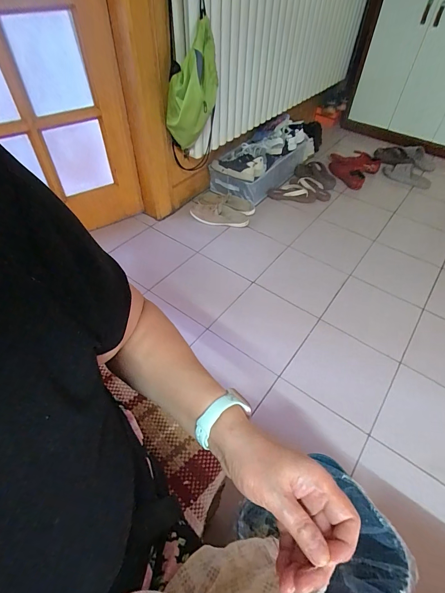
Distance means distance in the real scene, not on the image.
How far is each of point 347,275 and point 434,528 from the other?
0.868 meters

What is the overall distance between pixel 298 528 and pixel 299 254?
4.130ft

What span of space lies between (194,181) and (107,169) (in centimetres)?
41.1

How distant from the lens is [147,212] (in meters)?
1.517

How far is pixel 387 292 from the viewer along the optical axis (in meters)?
1.295

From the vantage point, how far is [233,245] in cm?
144.4

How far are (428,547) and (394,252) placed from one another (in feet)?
3.740

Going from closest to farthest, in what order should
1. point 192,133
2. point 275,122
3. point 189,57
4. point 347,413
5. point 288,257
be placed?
point 347,413
point 189,57
point 192,133
point 288,257
point 275,122

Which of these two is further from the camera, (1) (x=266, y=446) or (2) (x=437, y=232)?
(2) (x=437, y=232)

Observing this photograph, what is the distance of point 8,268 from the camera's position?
249 millimetres

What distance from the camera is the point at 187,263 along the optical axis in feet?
4.733

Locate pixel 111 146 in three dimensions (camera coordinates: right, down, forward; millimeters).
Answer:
(-447, -603, 1267)

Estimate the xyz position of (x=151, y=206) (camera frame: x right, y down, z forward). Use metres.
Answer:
(-0.335, -0.426, 1.498)

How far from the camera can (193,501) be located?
510 mm

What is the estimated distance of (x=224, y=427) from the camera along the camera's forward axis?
31.7 centimetres

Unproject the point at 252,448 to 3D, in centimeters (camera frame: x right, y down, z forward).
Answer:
(2.8, 14.1, 29.3)

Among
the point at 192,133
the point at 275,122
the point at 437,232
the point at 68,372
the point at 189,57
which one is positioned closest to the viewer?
the point at 68,372

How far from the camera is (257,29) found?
1026 millimetres

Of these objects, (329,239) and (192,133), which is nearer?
(192,133)

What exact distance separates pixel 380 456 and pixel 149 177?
4.412 feet

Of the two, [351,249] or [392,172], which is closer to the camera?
[351,249]

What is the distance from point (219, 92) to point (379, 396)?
1237 mm

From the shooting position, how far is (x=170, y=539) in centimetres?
38.1
